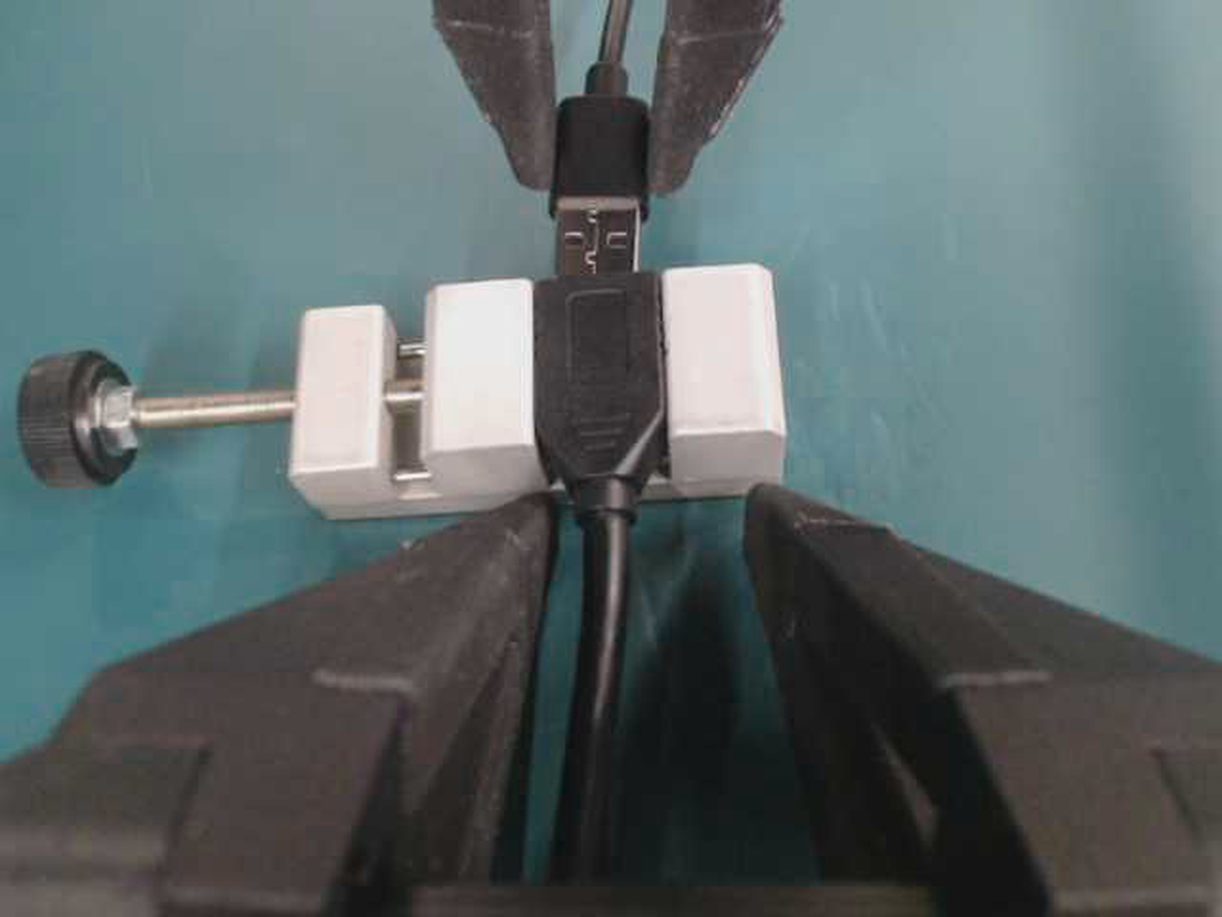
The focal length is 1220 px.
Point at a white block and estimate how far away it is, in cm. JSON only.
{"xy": [718, 310], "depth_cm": 14.2}
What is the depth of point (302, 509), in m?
0.164
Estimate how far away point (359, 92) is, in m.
0.195
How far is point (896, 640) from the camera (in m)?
0.090
